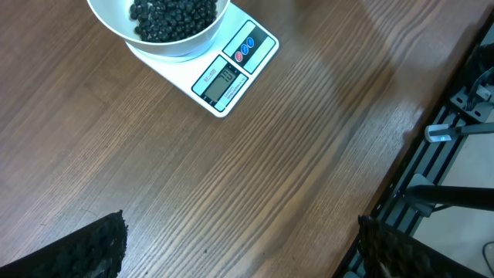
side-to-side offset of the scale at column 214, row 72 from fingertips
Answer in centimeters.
left: 4.7 cm
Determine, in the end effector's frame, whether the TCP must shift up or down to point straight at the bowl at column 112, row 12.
up
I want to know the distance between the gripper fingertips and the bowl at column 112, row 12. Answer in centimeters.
32.5 cm
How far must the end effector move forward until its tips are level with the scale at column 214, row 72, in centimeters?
29.1 cm
